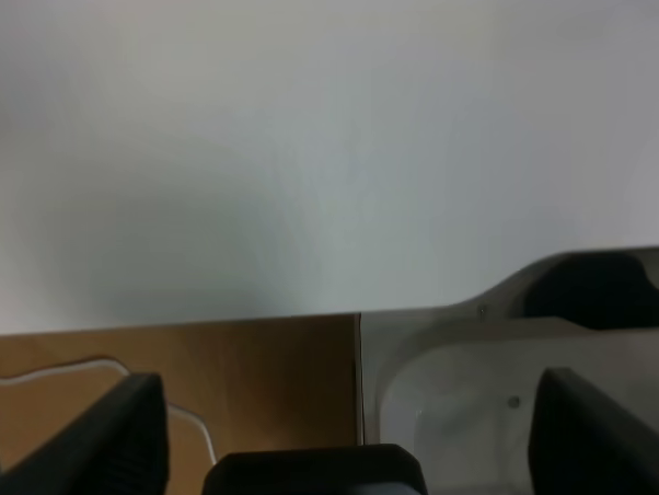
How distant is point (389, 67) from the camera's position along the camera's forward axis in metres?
0.28

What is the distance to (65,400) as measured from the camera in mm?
348

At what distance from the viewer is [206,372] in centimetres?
34.7

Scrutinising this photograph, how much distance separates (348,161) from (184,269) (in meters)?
0.09

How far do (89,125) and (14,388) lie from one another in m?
0.15

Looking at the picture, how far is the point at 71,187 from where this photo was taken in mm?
294

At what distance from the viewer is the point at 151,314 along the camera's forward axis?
31.2 centimetres

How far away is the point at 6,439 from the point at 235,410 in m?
0.12

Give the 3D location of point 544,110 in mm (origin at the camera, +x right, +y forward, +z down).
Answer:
(91, 284, -58)

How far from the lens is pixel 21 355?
0.34 m

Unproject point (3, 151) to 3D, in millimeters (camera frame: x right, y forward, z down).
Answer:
(-139, 288, -41)

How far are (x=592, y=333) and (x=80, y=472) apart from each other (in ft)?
0.99

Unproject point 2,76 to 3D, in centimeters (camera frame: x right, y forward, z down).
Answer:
(-13.6, 28.0, -7.1)

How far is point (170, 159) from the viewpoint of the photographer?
29.0 centimetres

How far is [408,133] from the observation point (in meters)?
0.29

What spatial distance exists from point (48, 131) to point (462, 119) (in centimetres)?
17.6

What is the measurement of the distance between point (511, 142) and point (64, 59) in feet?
0.63

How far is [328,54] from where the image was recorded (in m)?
0.28
